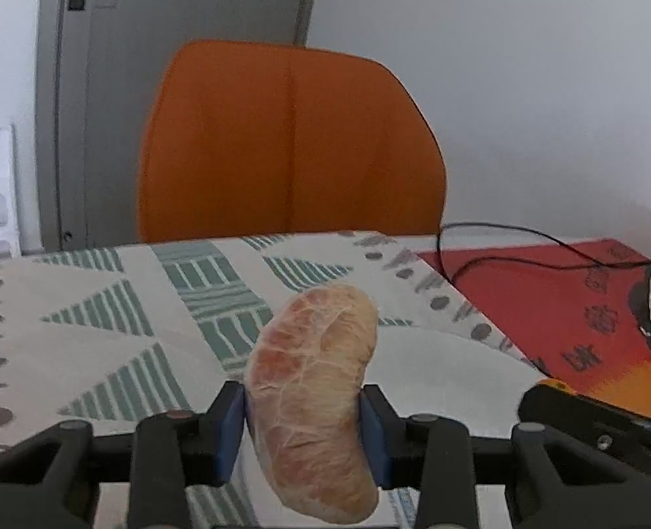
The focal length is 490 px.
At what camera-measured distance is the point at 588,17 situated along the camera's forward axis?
713mm

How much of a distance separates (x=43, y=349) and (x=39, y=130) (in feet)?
4.33

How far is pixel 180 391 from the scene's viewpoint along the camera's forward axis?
0.26m

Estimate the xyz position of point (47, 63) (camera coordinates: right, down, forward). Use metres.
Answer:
(-0.815, -0.606, 1.192)

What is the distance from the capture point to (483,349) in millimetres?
299

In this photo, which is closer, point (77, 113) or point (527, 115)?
point (527, 115)

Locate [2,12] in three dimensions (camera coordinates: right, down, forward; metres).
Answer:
(-0.921, -0.743, 1.048)

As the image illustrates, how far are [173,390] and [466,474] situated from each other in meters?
0.22

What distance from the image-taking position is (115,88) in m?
1.35

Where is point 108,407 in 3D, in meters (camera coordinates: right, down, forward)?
(-0.118, 0.078, 0.241)

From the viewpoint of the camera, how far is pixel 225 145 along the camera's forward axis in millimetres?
615

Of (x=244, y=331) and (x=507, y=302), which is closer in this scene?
(x=244, y=331)

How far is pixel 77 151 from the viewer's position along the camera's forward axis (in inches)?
54.21

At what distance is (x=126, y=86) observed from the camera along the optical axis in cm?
135.9

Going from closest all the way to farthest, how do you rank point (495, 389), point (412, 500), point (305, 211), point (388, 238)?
point (412, 500) < point (495, 389) < point (388, 238) < point (305, 211)

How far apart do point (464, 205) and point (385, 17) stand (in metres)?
0.58

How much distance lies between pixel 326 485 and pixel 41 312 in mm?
261

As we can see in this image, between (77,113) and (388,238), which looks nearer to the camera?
(388,238)

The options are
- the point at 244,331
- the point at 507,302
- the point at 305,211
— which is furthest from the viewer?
the point at 305,211

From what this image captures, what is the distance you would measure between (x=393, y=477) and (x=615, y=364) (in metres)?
0.39

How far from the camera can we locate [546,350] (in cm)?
39.2

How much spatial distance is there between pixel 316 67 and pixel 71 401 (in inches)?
24.25

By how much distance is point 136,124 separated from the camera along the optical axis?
144.2 cm
